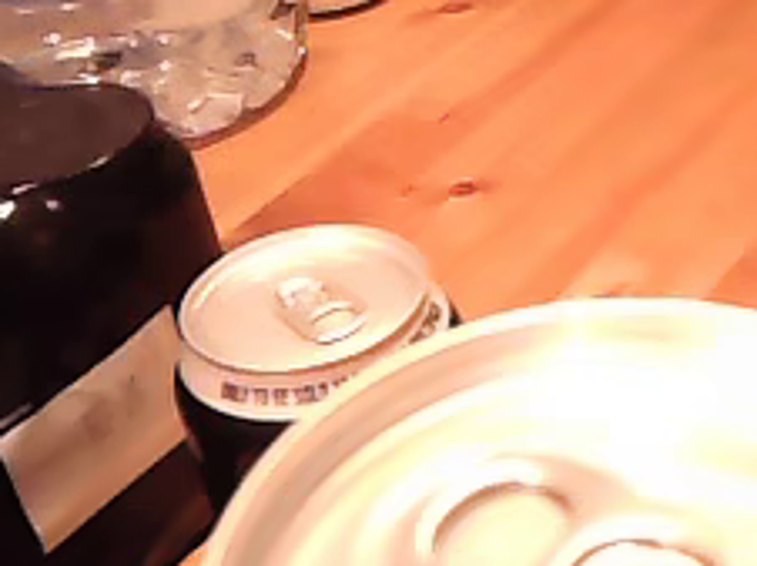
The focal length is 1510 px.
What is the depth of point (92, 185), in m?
0.379
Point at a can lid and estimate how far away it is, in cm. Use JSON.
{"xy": [306, 299], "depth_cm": 32.7}
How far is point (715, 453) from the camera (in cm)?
9.7
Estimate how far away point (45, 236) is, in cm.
37.0
